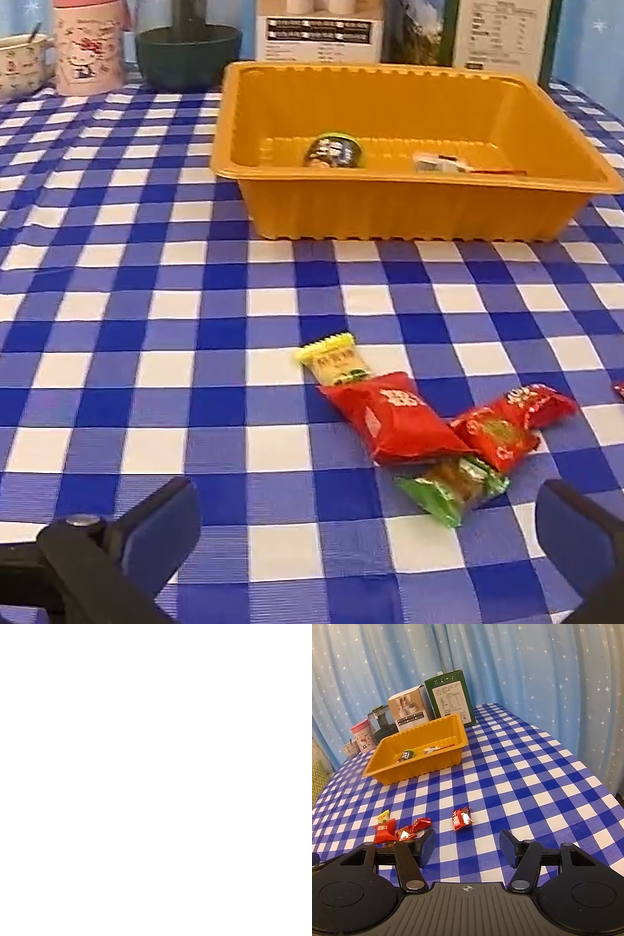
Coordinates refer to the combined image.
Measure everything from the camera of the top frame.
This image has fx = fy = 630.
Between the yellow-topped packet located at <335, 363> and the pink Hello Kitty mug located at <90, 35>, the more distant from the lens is the pink Hello Kitty mug.
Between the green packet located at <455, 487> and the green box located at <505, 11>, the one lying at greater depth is the green box.
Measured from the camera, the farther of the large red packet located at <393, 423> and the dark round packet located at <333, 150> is the dark round packet.
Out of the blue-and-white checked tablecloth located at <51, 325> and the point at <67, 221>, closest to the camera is the blue-and-white checked tablecloth located at <51, 325>.
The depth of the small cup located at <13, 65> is sixty-five centimetres.
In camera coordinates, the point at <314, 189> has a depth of thirty-eight centimetres.
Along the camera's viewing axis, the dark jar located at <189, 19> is sixty-six centimetres out.
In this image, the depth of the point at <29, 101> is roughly sixty-six centimetres.
